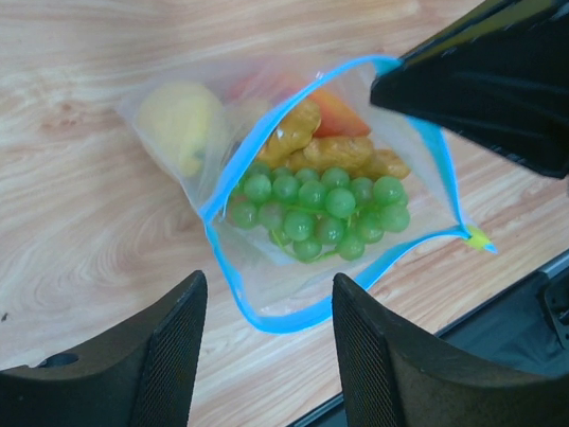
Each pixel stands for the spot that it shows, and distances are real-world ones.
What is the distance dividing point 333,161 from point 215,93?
4.93 inches

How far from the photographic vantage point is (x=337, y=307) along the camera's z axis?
0.448ft

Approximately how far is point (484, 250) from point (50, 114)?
1.294 feet

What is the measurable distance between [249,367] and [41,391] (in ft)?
0.926

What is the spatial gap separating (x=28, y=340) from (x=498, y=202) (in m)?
0.427

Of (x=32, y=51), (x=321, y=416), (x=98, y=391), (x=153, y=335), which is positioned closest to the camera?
(x=98, y=391)

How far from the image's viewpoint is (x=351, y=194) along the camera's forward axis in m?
0.240

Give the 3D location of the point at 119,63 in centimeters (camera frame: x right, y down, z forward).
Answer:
(-12.0, -11.0, 29.9)

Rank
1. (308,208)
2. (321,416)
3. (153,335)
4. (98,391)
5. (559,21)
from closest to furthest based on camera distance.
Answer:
(98,391)
(153,335)
(559,21)
(308,208)
(321,416)

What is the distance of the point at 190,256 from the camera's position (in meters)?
0.302

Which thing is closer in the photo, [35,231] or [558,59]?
[558,59]

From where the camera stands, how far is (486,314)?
1.312 feet

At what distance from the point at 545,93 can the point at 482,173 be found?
30.1 cm

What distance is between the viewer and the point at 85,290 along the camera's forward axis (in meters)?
0.272

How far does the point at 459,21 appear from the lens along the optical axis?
15.2cm

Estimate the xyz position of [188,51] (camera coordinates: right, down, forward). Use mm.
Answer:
(-75, -125, 320)

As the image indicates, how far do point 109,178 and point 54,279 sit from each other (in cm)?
7.7

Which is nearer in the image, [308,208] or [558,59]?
[558,59]

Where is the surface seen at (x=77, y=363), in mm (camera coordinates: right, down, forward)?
(-34, 25, 66)

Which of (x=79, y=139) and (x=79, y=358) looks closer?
(x=79, y=358)

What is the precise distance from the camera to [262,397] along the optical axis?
310mm

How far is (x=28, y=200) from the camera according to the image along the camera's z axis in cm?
26.6

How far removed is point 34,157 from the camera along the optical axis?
271mm
